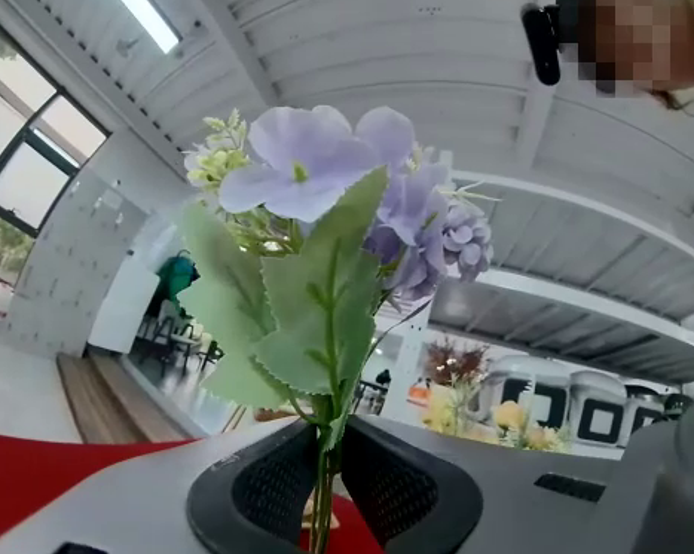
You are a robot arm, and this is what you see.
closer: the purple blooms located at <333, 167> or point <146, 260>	purple blooms located at <333, 167>
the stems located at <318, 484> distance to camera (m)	0.081
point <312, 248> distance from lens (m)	0.083
